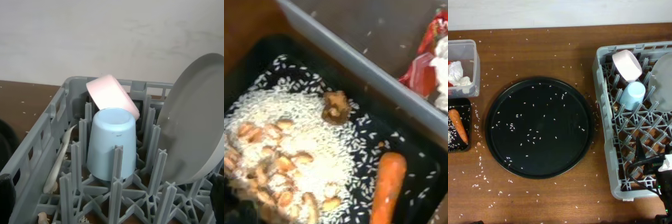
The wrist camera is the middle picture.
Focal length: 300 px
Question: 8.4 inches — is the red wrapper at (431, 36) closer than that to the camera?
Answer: No

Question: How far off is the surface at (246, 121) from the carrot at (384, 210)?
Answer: 7.6 inches

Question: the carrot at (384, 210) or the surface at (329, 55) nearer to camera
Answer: The carrot at (384, 210)

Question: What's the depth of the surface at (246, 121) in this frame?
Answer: 15.1 inches

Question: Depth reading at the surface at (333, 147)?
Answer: 14.4 inches

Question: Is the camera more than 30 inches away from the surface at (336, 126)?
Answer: No

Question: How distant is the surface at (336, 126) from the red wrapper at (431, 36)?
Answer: 6.8 inches

